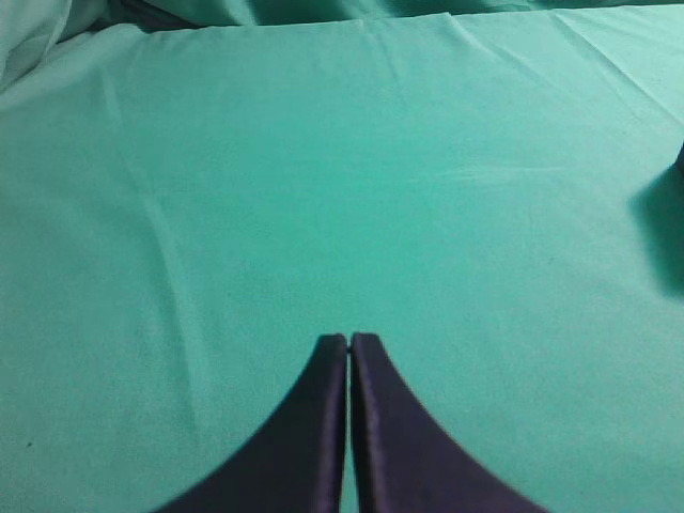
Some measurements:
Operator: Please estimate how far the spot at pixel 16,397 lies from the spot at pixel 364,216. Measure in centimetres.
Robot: 22.2 cm.
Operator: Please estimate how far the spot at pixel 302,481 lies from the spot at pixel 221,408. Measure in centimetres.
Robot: 20.8 cm.
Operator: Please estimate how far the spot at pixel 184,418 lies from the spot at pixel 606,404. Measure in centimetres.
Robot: 20.1 cm.
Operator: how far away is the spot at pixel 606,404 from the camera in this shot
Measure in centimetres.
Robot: 25.0 cm.
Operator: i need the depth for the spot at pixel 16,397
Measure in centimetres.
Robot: 27.1 cm.
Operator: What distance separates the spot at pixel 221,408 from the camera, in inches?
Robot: 10.2 in.
